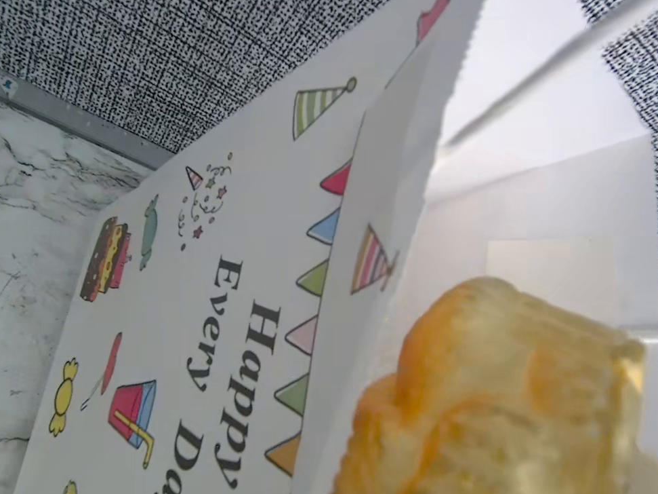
### how far away is the spot at pixel (x=364, y=127) from the camera in this shot
Tell me briefly.
The spot at pixel (x=364, y=127) sits about 0.124m away.

### how far away is the spot at pixel (x=106, y=354) from the camera in this shot
Tell me briefly.
The spot at pixel (x=106, y=354) sits about 0.198m away.

### how far away is the spot at pixel (x=268, y=258) from the camera in this shot
Tell me briefly.
The spot at pixel (x=268, y=258) sits about 0.133m away.

